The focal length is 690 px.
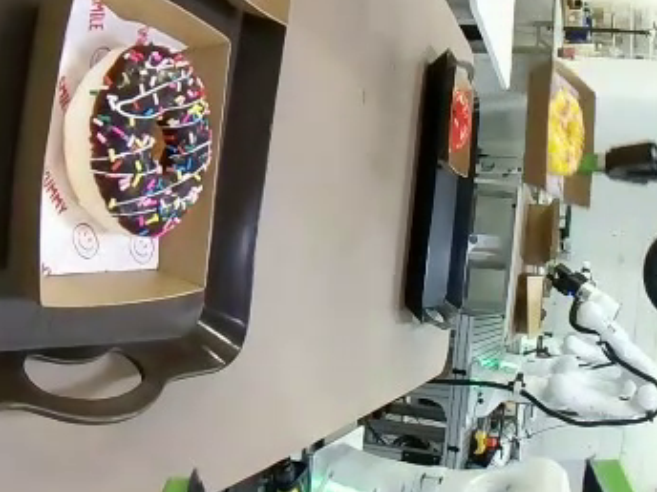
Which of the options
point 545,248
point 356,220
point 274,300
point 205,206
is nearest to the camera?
point 205,206

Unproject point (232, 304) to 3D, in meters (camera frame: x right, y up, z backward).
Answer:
(-0.066, -0.039, -0.465)

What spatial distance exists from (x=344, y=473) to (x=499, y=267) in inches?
72.27

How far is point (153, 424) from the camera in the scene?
41.8cm

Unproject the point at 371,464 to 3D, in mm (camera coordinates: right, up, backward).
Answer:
(67, -364, -1114)

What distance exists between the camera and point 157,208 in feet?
1.082

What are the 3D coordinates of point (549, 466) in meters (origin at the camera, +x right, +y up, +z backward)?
(0.372, -0.380, -1.103)

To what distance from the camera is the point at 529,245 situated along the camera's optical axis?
102.12 inches

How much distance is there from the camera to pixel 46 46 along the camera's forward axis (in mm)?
281

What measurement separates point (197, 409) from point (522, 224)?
2.287 meters

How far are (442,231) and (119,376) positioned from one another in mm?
707

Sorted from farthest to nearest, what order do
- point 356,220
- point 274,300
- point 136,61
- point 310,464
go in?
point 310,464 > point 356,220 > point 274,300 > point 136,61

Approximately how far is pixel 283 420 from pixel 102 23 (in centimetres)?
39.8

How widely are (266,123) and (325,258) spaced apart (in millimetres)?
239

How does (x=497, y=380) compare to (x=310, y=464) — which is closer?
(x=310, y=464)

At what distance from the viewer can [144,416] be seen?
409mm

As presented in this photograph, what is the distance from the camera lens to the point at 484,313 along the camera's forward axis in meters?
2.821

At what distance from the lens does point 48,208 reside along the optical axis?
0.307 m

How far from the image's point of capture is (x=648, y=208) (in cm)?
434.6

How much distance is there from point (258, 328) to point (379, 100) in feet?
1.172

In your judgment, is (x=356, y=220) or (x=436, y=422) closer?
(x=356, y=220)

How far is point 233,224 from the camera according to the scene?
466 millimetres

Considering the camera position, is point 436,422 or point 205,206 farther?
point 436,422
